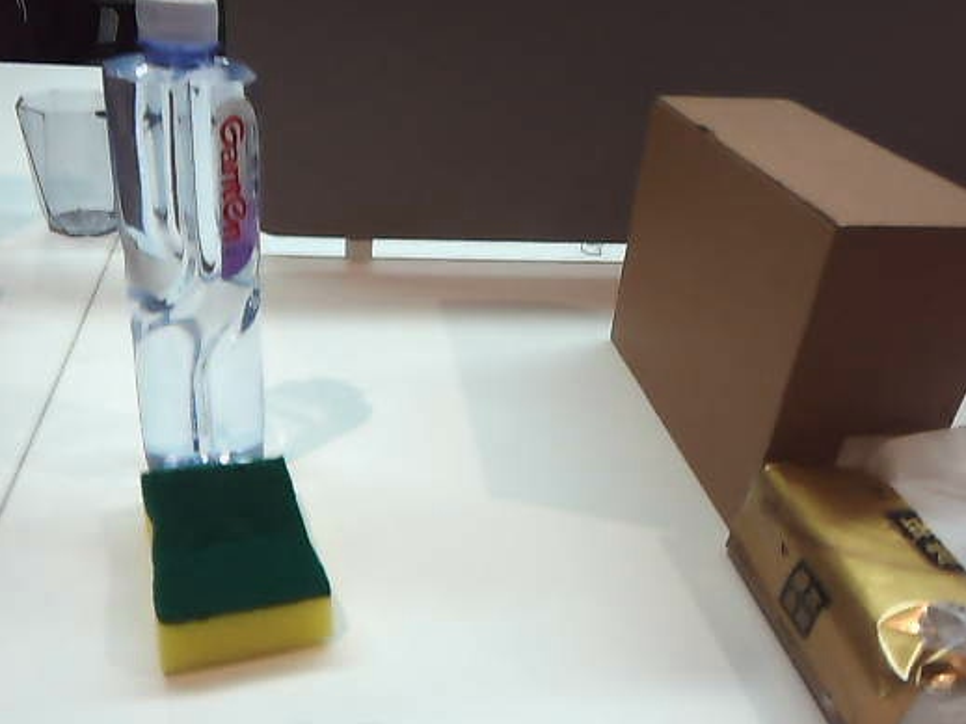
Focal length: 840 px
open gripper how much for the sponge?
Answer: 6.7 cm.
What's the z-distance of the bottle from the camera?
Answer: 33.9 cm.
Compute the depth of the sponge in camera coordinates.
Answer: 34.6 cm.
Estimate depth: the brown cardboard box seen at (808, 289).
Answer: 36.8 cm.
